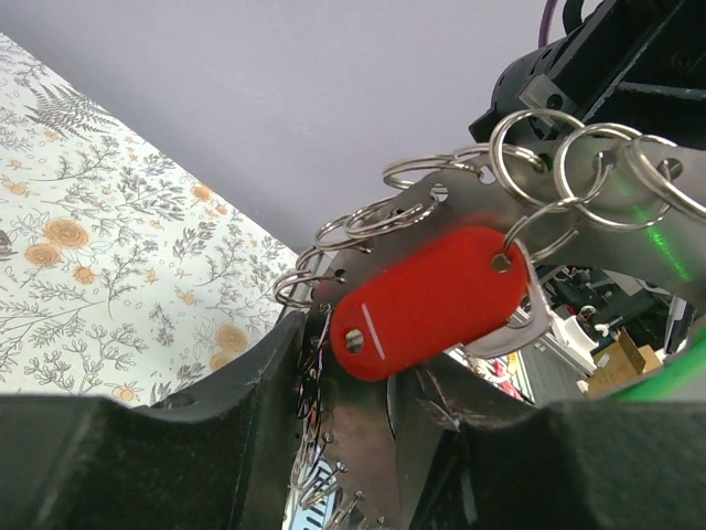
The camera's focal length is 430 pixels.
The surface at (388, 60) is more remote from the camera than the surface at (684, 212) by 491 mm.
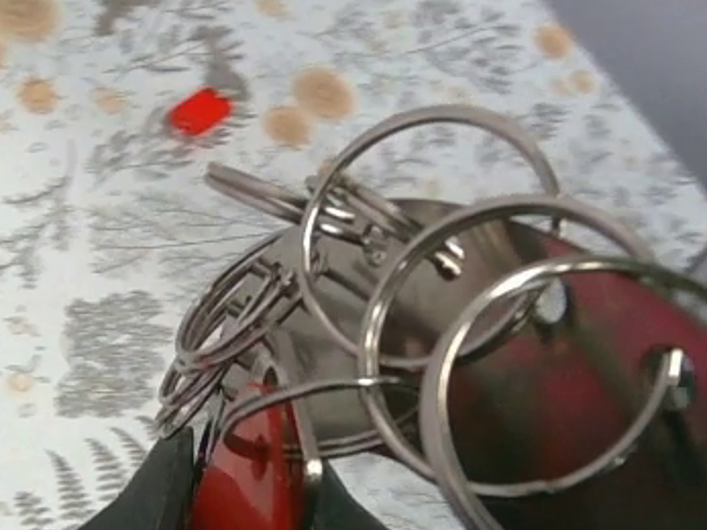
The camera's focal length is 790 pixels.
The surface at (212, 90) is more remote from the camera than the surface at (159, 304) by 68 mm.
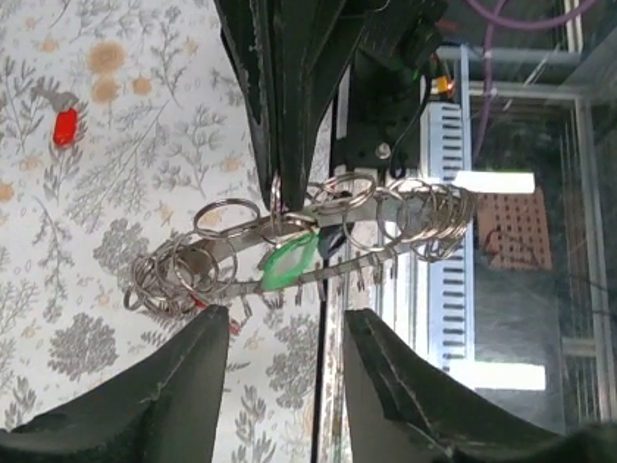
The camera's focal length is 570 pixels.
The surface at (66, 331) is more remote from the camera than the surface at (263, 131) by 340 mm.
